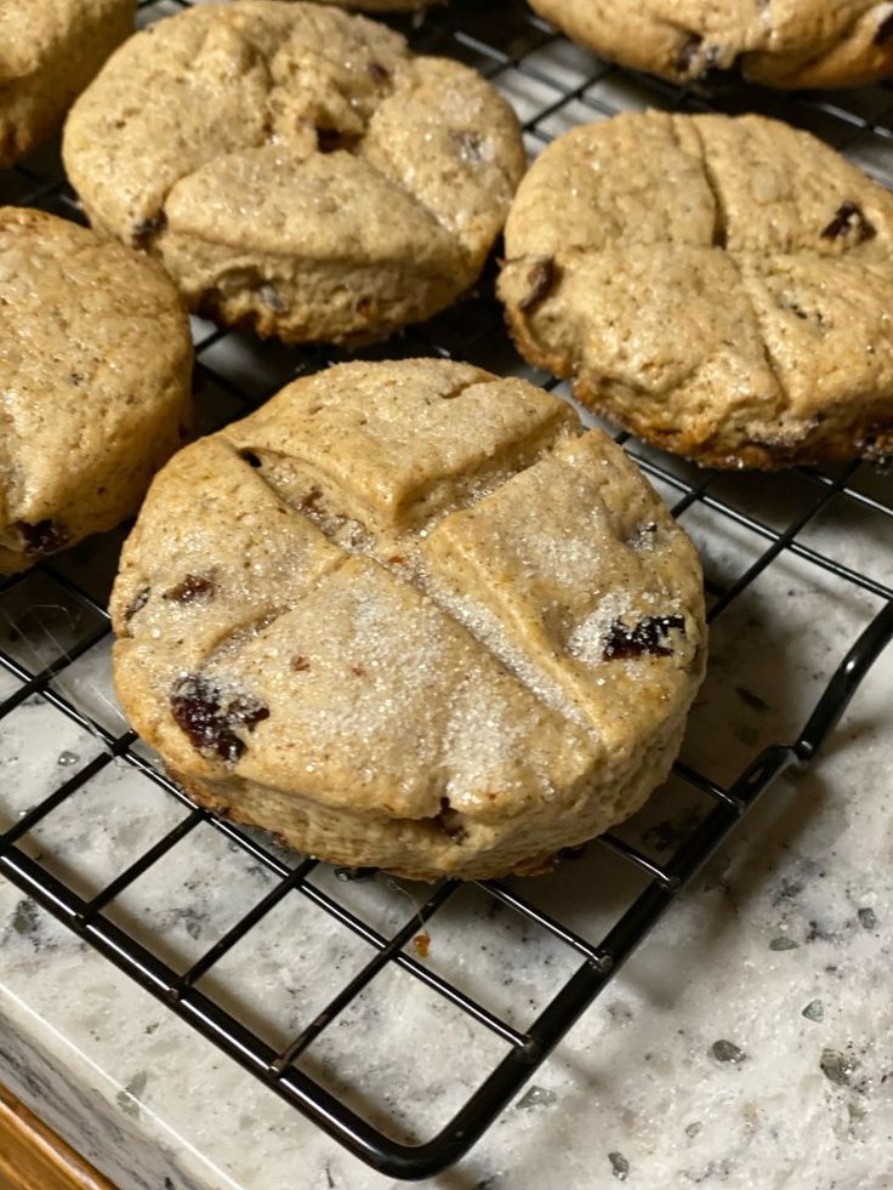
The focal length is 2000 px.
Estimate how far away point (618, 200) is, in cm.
31.4
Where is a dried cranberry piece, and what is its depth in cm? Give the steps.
Position in the image: (214, 716)
Opposite edges: (172, 689), (246, 745)
Size in pixels = sqrt((246 - 172)^2 + (745 - 689)^2) = 93 px
Real size: about 1.1 cm
Depth = focal length * real size / size in pixels = 2000 * 1.1 / 93 = 23.7 cm
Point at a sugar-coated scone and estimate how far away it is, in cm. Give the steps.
Position in the image: (413, 622)
Opposite edges: (117, 584), (699, 661)
Size in pixels = sqrt((699 - 117)^2 + (661 - 584)^2) = 587 px
Real size: about 7.5 cm
Depth = focal length * real size / size in pixels = 2000 * 7.5 / 587 = 25.6 cm
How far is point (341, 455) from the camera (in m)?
0.268
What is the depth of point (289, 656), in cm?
24.8
